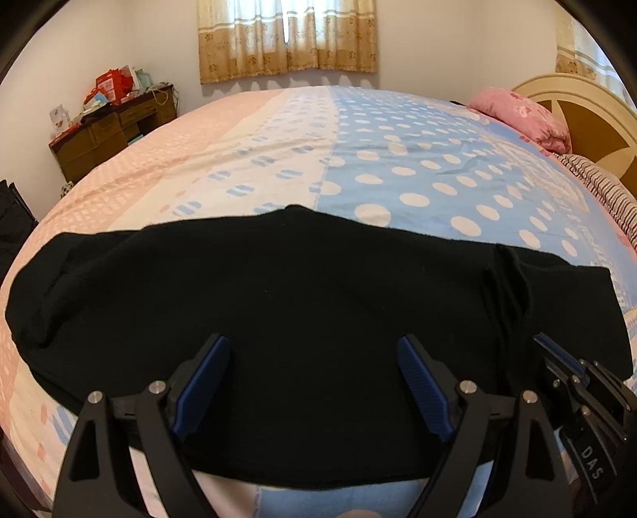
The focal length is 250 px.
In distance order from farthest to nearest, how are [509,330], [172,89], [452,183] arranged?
[172,89] → [452,183] → [509,330]

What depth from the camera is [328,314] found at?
125mm

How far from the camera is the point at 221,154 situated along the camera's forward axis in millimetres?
311

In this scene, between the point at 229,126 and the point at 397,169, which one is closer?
the point at 397,169

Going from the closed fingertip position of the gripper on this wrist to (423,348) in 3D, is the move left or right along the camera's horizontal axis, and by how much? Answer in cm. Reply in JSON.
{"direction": "right", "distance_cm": 4.7}

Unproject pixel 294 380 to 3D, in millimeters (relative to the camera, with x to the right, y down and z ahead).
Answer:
(-7, 49, 102)

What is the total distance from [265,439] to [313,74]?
2.305 metres

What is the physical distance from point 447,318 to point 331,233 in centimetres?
8.9

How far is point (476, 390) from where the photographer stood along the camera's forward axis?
60 millimetres

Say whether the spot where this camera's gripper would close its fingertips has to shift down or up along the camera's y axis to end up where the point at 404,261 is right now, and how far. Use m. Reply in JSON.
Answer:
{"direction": "up", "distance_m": 0.041}

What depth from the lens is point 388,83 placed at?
5.121 ft

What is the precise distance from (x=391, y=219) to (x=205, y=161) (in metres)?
0.266

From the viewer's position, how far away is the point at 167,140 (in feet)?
1.382

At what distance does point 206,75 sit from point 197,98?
268 mm

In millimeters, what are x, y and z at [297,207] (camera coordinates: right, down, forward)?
(-9, -48, 177)

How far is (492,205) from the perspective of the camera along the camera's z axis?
21.9 centimetres

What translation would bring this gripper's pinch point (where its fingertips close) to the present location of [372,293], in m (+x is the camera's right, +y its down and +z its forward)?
(0.034, -0.023, 0.001)

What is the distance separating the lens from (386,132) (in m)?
0.377

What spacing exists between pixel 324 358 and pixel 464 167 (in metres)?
0.341

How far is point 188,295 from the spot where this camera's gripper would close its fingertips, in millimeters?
75

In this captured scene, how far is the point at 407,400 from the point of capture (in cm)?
9.3

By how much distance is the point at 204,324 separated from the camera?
0.120m

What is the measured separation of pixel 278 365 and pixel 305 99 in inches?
32.76

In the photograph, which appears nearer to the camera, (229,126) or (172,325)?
(172,325)

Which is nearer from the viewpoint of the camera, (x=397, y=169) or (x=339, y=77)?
(x=397, y=169)

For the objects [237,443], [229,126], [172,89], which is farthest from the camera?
[172,89]

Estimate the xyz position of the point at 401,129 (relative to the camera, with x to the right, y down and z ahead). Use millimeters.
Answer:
(181, -283, 399)
